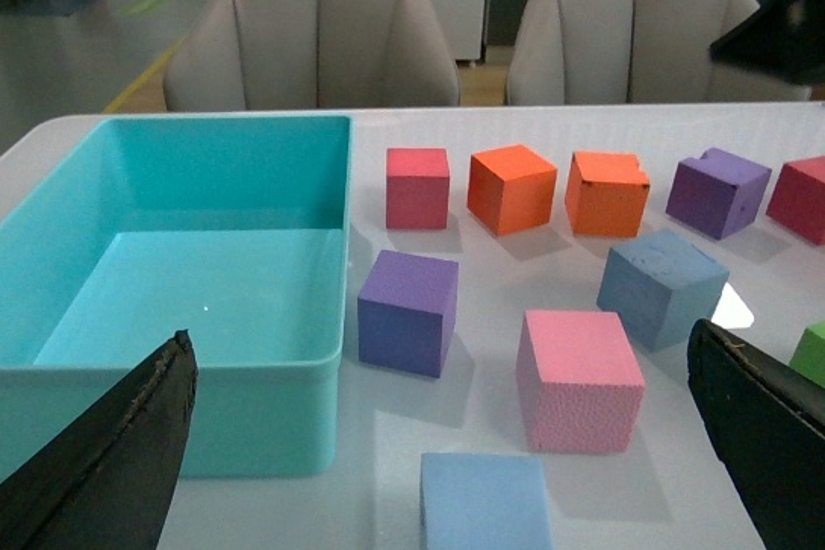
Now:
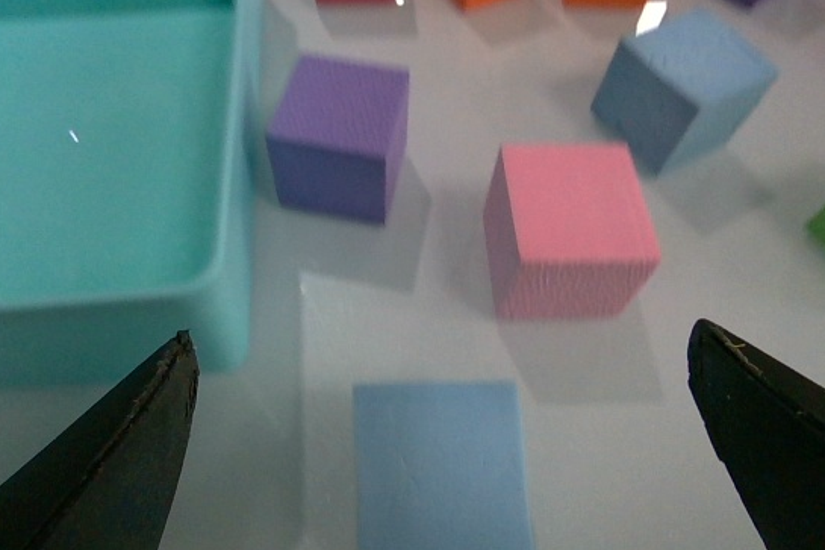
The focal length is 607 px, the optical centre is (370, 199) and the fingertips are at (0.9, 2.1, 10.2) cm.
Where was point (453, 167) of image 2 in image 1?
[491, 340]
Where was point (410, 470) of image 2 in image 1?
[464, 509]
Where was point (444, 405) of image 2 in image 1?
[488, 469]
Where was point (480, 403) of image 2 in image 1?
[515, 469]
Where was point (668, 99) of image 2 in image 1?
[649, 287]
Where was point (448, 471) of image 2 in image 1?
[492, 511]
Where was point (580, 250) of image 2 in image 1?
[585, 376]
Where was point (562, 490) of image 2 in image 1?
out of view
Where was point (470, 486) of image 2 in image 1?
[509, 521]
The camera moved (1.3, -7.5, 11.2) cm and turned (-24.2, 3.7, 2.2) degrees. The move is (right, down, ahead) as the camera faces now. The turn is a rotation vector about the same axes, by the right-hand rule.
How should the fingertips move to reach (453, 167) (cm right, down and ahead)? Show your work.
In image 1: (491, 340)
Lens distortion: small
Without the rotation = (491, 340) rotated by (24.2, -3.7, -2.2) degrees = (450, 76)
Disparity in y = 76 - 167 = -91 px
Pixels from centre = 76 - 199 = -123 px
Depth = (focal length * move down - pixels from centre * move ahead) / disparity = (607 * (-7.5) - (-123) * 11.2) / (-91) = (-4552.5 - (-1377.6)) / (-91) = -3174.9 / (-91) = 34.9 cm
Right of the camera = (x - centre x) * depth / focal length = (453 - 370) * 34.9 / 607 = 4.8 cm
Down from the camera = (y - centre y) * depth / focal length = (167 - 199) * 34.9 / 607 = -1.8 cm
From the fingertips = (right, down, depth) - fingertips = (4.8, -1.8, 34.9) - (0.9, 2.1, 10.2) = (3.9, -3.9, 24.7) cm
Between the fingers? no
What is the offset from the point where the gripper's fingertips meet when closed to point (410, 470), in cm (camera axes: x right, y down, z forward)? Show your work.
In image 1: (464, 509)
Lens distortion: small
Without the rotation = (464, 509) rotated by (24.2, -3.7, -2.2) degrees = (422, 226)
Disparity in y = 226 - 470 = -244 px
Pixels from centre = 226 - 199 = 27 px
Depth = (focal length * move down - pixels from centre * move ahead) / disparity = (607 * (-7.5) - 27 * 11.2) / (-244) = (-4552.5 - 302.4) / (-244) = -4854.9 / (-244) = 19.9 cm
Right of the camera = (x - centre x) * depth / focal length = (410 - 370) * 19.9 / 607 = 1.3 cm
Down from the camera = (y - centre y) * depth / focal length = (470 - 199) * 19.9 / 607 = 8.9 cm
From the fingertips = (right, down, depth) - fingertips = (1.3, 8.9, 19.9) - (0.9, 2.1, 10.2) = (0.4, 6.8, 9.7) cm
Between the fingers? no
